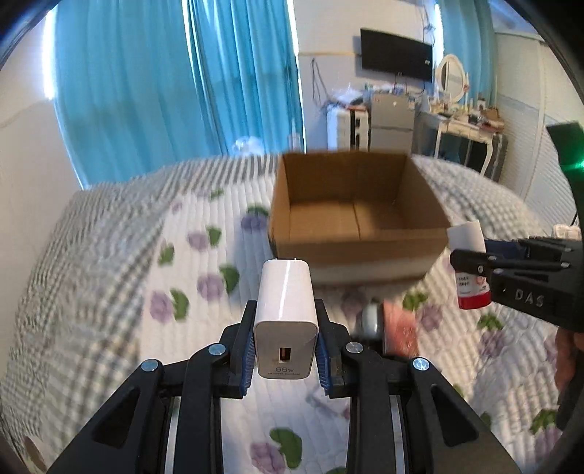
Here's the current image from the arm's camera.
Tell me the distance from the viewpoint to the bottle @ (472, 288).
Measured from the camera, the bottle @ (472, 288) is 13.2cm away.
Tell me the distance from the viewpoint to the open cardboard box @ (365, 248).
Measured from the camera, the open cardboard box @ (365, 248) is 22.0cm away.
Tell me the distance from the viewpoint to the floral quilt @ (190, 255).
Measured from the camera, the floral quilt @ (190, 255) is 32.7cm away.
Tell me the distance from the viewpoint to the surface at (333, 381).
Measured from the camera, the surface at (333, 381) is 6.2cm away.
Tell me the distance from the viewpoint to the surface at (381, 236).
Measured from the camera, the surface at (381, 236) is 21.1cm away.
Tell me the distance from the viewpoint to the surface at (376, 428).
Measured from the camera, the surface at (376, 428) is 3.9cm away.
